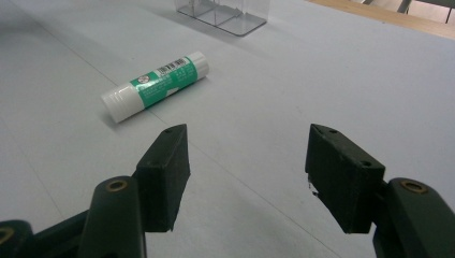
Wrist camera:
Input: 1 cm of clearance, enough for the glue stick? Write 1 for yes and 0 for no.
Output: 0
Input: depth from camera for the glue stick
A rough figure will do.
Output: 19 cm
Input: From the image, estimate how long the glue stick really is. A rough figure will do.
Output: 9 cm
